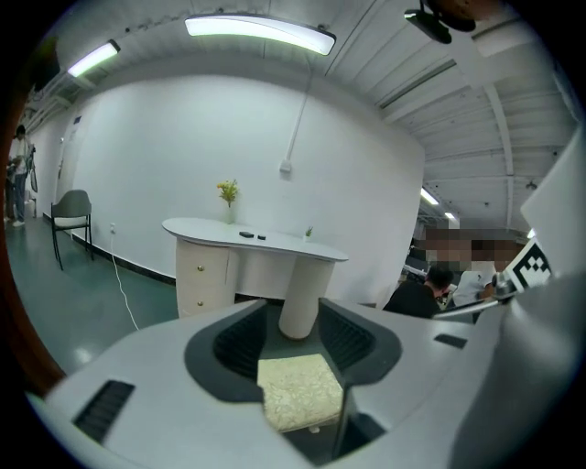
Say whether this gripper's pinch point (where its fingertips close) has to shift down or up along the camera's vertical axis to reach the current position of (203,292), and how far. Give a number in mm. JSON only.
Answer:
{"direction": "down", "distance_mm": 244}

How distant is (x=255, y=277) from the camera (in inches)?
47.22

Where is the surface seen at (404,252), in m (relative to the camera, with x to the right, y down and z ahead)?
(1.486, 0.227, 1.560)

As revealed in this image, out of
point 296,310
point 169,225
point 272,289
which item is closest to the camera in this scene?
point 169,225

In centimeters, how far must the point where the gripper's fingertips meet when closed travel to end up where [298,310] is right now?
92.1

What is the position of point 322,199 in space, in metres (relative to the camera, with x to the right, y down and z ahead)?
(0.259, -0.324, 1.193)

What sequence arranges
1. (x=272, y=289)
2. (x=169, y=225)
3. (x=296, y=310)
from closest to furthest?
1. (x=169, y=225)
2. (x=296, y=310)
3. (x=272, y=289)

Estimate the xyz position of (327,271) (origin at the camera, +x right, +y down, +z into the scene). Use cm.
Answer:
(21.6, 23.2, 85.5)

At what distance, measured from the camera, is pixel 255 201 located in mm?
1079

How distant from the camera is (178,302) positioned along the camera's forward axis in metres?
0.65

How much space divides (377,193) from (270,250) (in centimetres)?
129.6

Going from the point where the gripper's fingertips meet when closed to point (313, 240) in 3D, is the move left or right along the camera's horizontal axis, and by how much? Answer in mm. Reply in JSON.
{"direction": "right", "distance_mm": 174}

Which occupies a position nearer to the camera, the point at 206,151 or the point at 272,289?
the point at 206,151

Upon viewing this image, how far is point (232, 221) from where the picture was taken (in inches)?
41.23

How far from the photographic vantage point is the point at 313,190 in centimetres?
116.1

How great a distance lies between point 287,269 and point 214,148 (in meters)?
1.23

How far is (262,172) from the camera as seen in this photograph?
41.27 inches

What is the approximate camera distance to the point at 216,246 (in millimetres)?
599

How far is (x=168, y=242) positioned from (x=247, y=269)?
764 mm

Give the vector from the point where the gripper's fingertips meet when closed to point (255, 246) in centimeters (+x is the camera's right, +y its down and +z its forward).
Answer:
(-18.9, 0.1, 53.9)

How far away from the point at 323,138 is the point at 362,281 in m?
1.56

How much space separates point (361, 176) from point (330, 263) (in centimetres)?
96.6

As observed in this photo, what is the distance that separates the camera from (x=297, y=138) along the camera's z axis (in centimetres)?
104.8

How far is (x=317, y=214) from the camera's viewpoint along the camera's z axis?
120.8 centimetres

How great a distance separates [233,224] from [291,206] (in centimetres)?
49.7

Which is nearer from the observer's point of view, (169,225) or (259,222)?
(169,225)
